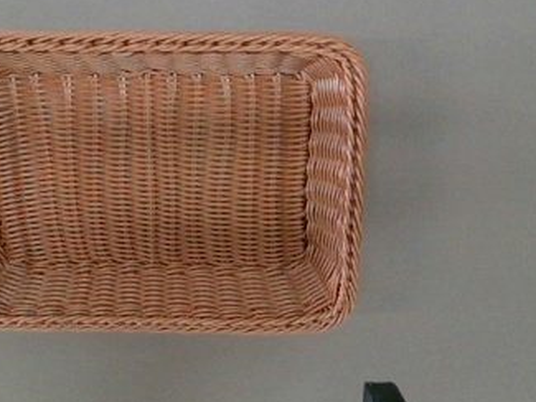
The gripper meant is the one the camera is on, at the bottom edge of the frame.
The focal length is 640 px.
> Looking down the gripper's axis, how far ahead of the tips is the brown basket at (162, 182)? Report lengths in cm.
39.1
> Could you work out how far sideways the hand must move to line up with the brown basket? Report lengths in cm.
left by 3.7
> In the gripper's own frame, what's the up/down move from the current aim to the brown basket? Report lengths in cm.
up by 0.5
